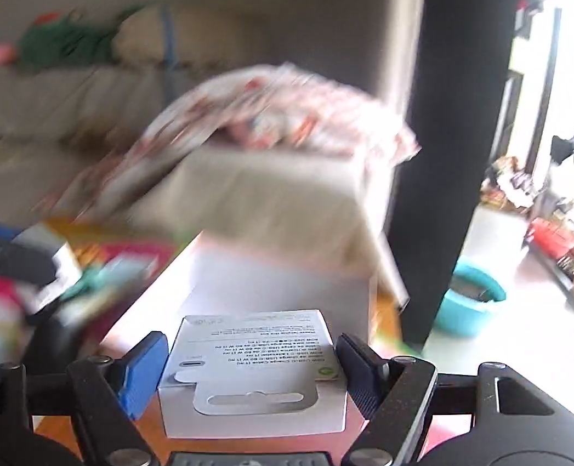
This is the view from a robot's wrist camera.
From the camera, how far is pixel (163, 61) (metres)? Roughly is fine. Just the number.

1.07

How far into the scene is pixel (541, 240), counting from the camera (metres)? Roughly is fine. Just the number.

2.28

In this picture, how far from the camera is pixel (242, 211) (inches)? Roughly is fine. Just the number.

21

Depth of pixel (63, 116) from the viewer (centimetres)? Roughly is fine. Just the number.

116

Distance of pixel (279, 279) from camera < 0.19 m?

No.

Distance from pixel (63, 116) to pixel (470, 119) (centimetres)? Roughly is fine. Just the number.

122

